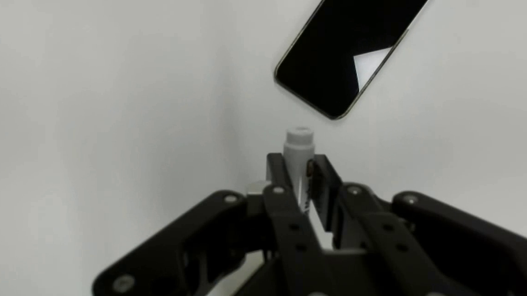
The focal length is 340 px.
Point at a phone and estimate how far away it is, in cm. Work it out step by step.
Position in the image: (352, 34)
Endpoints: (321, 1), (393, 51)
Size in the image = sqrt((393 - 321)^2 + (51 - 1)^2) = 88 px
Physical size: about 7.5 cm
Distance from the camera = focal length * physical size / size in the image = 340 * 7.5 / 88 = 29.0 cm
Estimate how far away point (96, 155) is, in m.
0.34
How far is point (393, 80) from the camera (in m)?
0.29
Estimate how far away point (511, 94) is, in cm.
27.5
